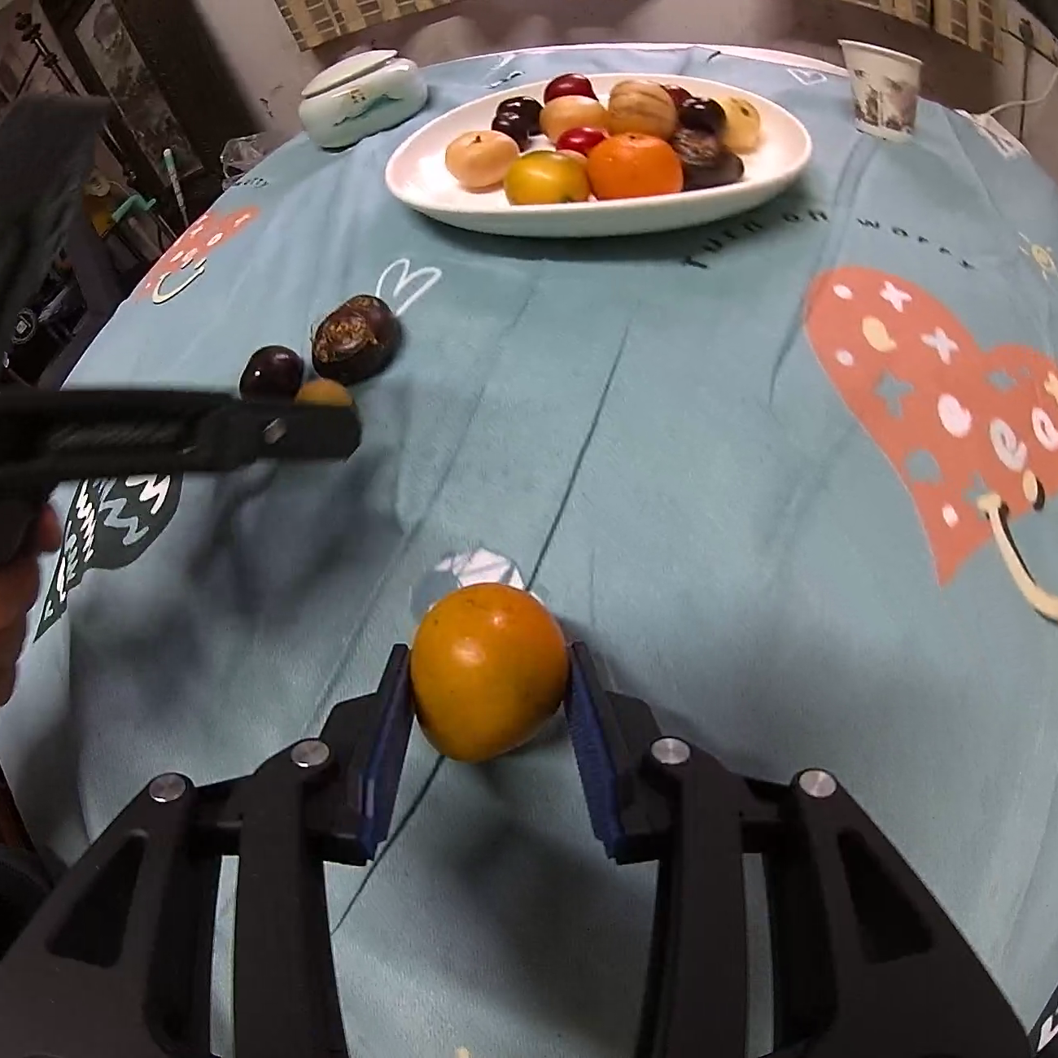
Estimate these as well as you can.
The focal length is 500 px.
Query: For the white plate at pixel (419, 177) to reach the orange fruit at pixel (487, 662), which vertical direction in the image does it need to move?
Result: Down
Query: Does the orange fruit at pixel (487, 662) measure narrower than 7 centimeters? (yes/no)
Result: Yes
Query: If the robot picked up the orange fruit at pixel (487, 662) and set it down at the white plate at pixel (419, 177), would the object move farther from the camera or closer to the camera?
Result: Farther
